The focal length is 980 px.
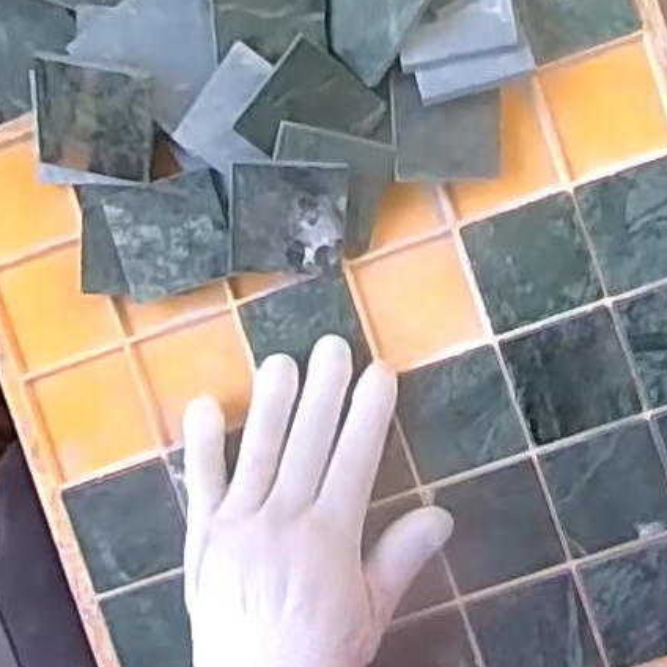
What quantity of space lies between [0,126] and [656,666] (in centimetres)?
39.0

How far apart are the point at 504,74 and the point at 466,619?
9.38 inches

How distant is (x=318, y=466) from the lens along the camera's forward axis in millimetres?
424

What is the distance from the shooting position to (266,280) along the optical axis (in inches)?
17.87

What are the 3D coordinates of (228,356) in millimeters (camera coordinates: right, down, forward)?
(-48, 10, 451)

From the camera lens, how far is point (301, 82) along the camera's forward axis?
416 millimetres

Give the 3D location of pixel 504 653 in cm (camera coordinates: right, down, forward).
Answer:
(7.6, 14.2, 43.0)

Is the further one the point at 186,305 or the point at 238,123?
the point at 186,305

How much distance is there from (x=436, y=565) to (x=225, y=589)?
3.76 inches

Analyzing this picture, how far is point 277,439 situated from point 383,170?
0.415 ft

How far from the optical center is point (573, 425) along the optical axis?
42.4 cm

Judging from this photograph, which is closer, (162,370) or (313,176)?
(313,176)

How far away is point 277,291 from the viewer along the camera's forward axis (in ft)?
1.472

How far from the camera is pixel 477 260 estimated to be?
16.95 inches

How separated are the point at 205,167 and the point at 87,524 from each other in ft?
0.574

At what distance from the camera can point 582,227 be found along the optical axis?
421mm

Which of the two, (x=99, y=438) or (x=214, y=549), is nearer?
(x=214, y=549)

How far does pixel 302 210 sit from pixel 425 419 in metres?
0.108

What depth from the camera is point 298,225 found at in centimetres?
42.5

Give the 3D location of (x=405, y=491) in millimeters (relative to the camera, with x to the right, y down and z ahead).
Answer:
(32, 71, 436)

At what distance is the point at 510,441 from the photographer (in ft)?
1.408
